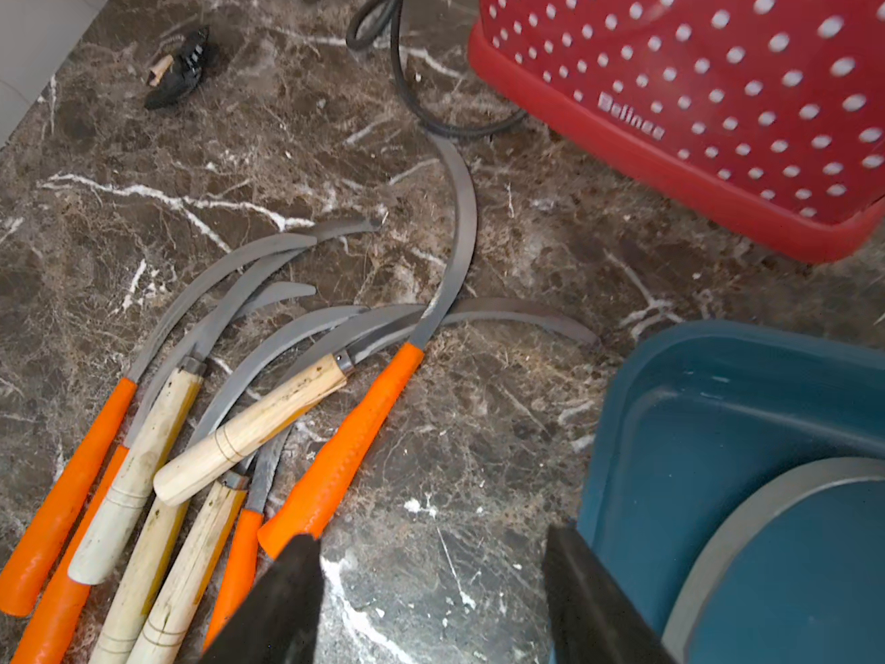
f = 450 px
- the orange handle seen at (19, 583) horizontal side vs hand: left
- distance from fingertips to the orange-handled sickle seen at (51, 628) (mm): 332
- Camera frame vertical offset sign from the gripper's centerline for the orange handle seen at (19, 583): down
